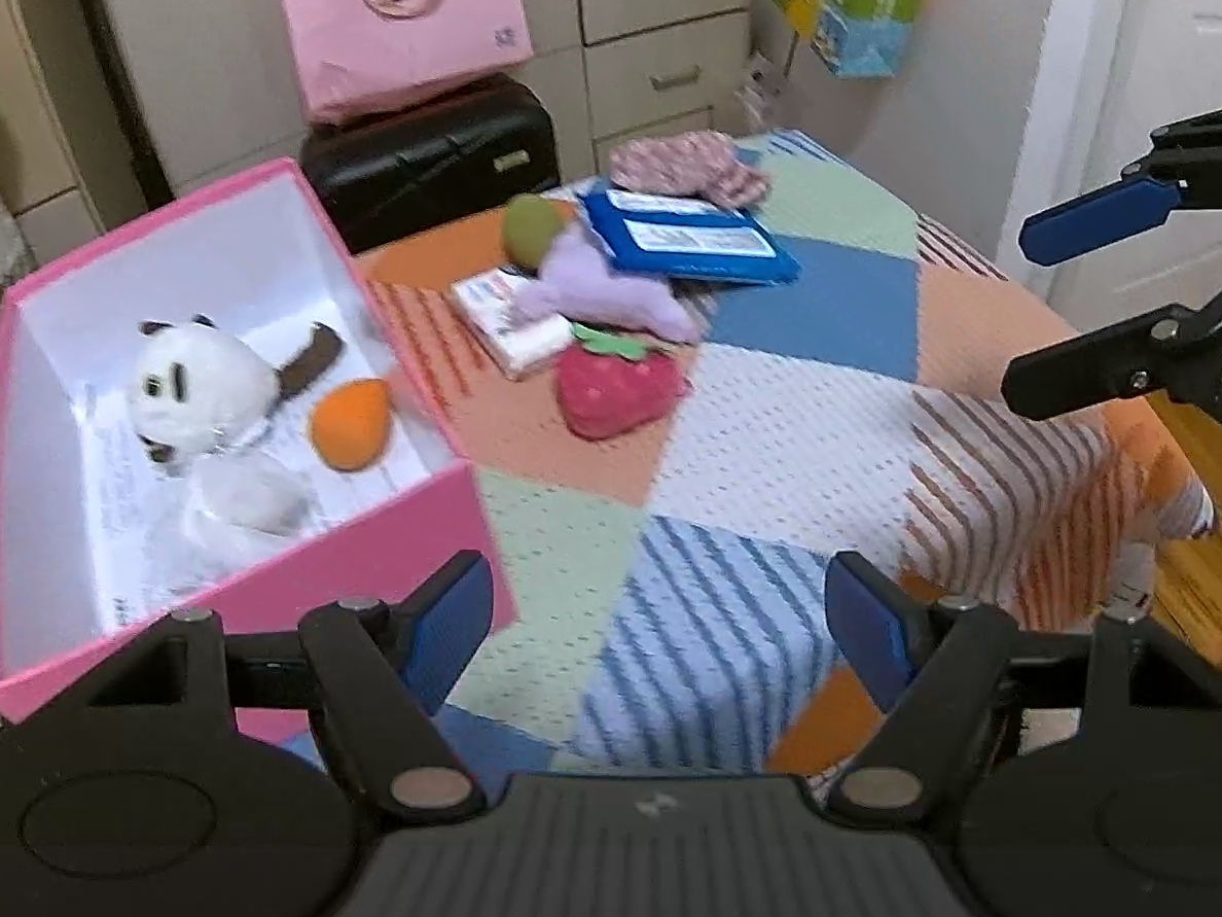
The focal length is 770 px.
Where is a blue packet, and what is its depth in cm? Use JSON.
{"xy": [650, 236], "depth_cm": 44.1}
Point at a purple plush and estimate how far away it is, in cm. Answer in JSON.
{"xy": [576, 282], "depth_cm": 42.5}
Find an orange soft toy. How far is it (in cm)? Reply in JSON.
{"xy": [353, 417], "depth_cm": 36.4}
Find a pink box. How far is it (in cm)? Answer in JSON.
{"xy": [73, 548], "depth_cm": 31.3}
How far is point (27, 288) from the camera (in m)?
0.343
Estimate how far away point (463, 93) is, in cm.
101.2
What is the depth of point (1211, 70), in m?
0.855
